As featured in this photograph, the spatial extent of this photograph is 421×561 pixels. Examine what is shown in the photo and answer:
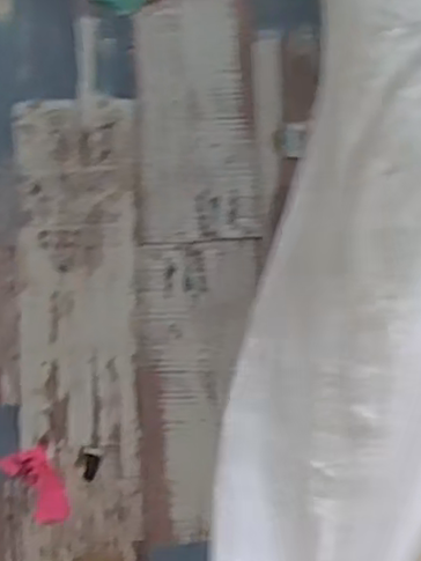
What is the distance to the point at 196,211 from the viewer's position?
3.433ft

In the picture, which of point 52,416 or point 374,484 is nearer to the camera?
point 374,484

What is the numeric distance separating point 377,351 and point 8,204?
67.4 centimetres

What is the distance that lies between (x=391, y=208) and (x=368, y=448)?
167 mm

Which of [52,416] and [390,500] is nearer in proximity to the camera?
[390,500]

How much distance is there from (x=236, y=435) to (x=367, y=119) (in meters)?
0.324

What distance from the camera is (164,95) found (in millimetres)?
1067

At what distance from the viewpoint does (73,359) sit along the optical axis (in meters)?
1.025

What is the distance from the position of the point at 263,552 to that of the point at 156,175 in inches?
22.86

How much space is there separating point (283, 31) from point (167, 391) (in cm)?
49.0

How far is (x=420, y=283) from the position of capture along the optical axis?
1.705ft

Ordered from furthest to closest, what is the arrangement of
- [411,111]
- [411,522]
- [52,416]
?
[52,416]
[411,111]
[411,522]

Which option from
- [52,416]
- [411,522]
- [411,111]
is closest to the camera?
[411,522]

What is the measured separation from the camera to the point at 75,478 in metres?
0.995

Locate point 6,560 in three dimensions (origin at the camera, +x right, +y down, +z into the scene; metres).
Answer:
(-0.263, 0.359, 0.977)

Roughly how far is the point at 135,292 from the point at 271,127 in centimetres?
27.9

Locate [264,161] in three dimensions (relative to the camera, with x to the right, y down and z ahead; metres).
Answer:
(0.071, -0.154, 1.049)

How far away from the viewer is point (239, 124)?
106.0cm

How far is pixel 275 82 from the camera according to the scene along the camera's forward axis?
1.055m

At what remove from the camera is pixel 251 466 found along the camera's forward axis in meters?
0.698

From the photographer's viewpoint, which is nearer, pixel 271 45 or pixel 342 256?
pixel 342 256

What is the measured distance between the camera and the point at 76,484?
99.3 centimetres

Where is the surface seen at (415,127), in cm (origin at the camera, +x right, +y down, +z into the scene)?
(14.1, -10.3, 54.4)
